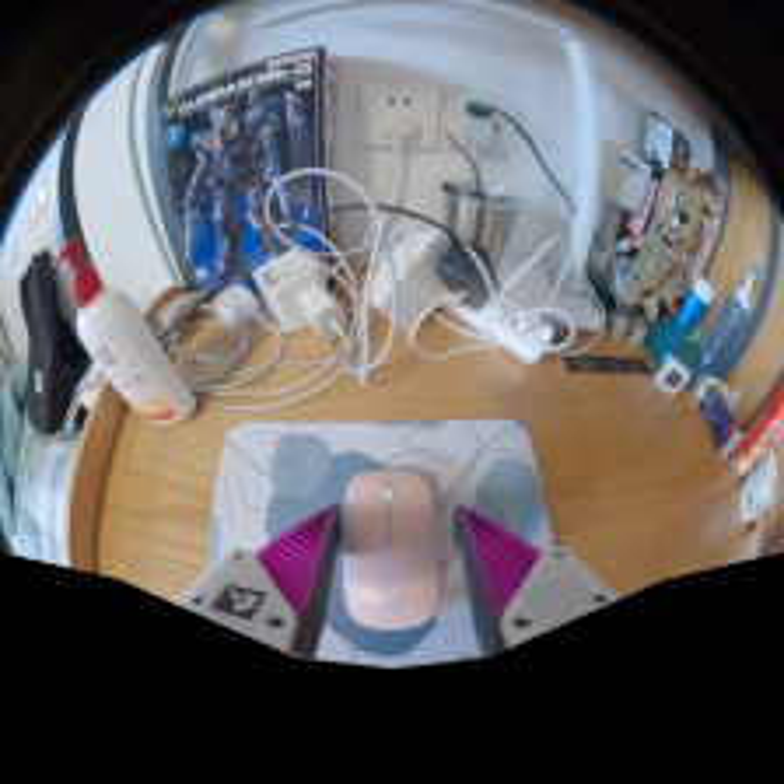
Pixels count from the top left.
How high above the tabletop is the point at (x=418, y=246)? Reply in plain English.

Measured up from the tabletop, the point at (x=418, y=246) is at 9.5 cm.

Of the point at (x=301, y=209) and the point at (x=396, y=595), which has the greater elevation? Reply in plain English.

Of the point at (x=301, y=209) and the point at (x=396, y=595), the point at (x=301, y=209) is higher.

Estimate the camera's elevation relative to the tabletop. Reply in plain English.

The lens's height over the tabletop is 22.2 cm.

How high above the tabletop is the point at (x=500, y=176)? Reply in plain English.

The point at (x=500, y=176) is 14.0 cm above the tabletop.

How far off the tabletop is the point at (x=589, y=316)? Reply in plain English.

Relative to the tabletop, the height of the point at (x=589, y=316) is 1.9 cm.

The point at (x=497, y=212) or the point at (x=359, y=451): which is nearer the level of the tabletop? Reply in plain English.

Of the point at (x=497, y=212) and the point at (x=359, y=451), the point at (x=359, y=451) is lower.

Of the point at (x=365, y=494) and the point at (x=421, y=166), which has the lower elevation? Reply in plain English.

The one that's lower is the point at (x=365, y=494).

